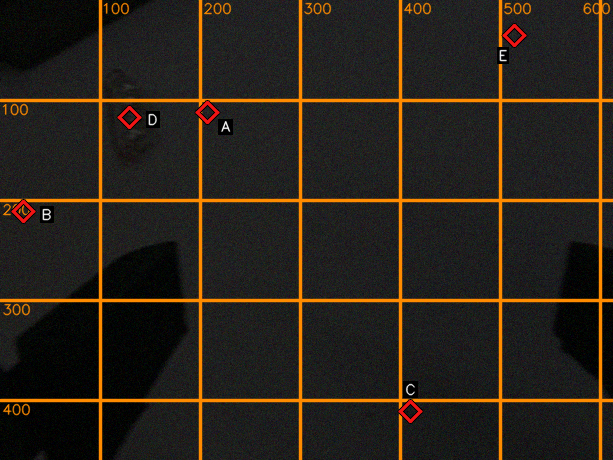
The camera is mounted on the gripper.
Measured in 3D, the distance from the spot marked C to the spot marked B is 179 mm.
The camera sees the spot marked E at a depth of 248 mm.
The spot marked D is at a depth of 216 mm.
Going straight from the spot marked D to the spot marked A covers 39 mm.
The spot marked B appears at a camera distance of 189 mm.
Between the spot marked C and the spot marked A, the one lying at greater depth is the spot marked A.
